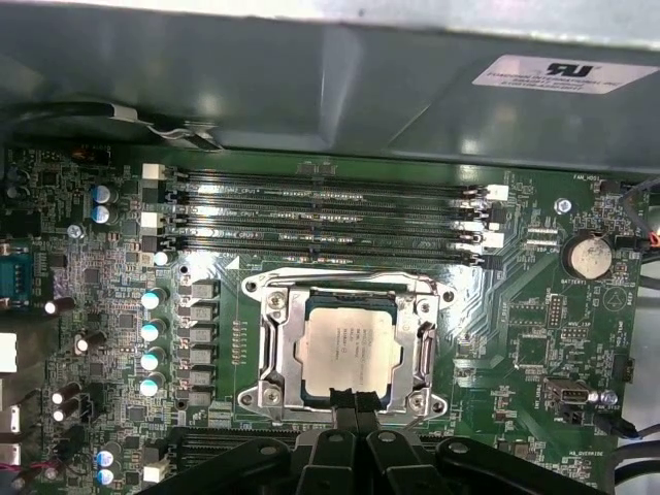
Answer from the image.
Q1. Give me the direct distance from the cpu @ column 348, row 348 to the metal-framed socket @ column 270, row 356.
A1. Straight line: 3.7 cm.

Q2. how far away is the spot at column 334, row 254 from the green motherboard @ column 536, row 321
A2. Somewhere around 10.7 cm.

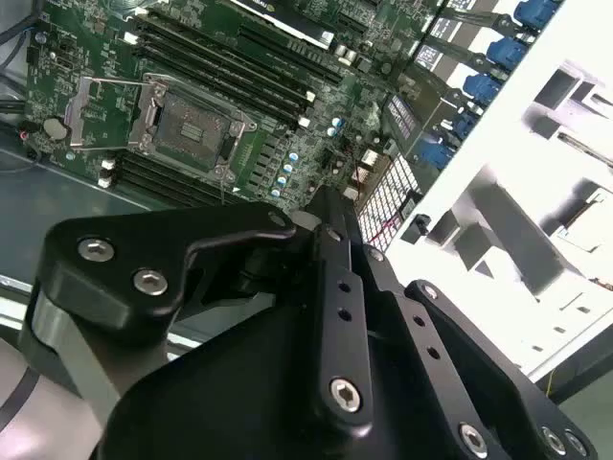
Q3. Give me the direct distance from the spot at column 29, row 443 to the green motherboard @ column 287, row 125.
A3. Straight line: 40.3 cm.

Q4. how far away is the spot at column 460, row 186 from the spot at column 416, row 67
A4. Somewhere around 13.3 cm.

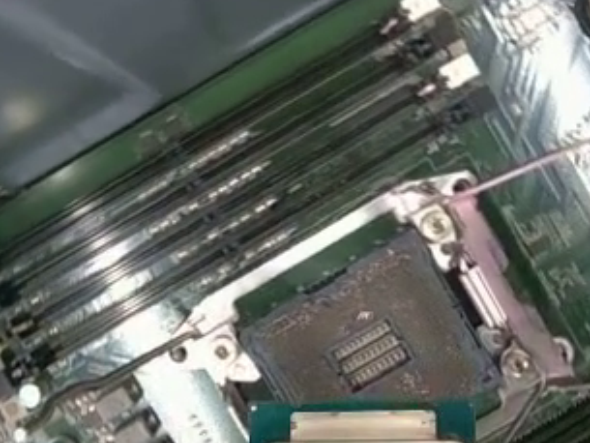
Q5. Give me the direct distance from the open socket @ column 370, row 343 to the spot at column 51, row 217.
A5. Straight line: 9.8 cm.

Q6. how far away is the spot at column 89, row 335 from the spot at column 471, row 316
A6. Somewhere around 11.0 cm.

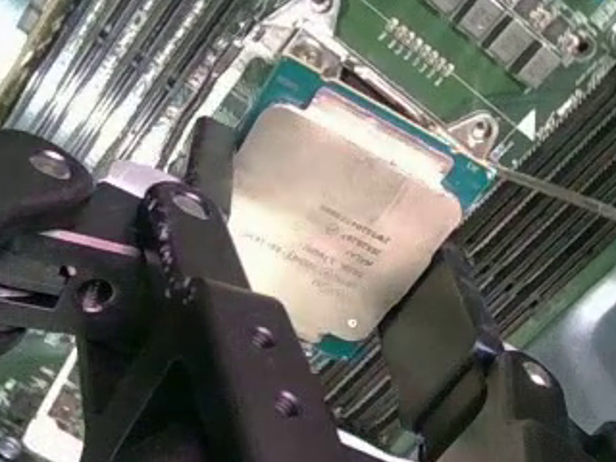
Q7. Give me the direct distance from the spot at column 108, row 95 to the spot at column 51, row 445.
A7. Straight line: 9.3 cm.

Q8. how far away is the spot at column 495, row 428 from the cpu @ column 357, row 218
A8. Somewhere around 4.8 cm.

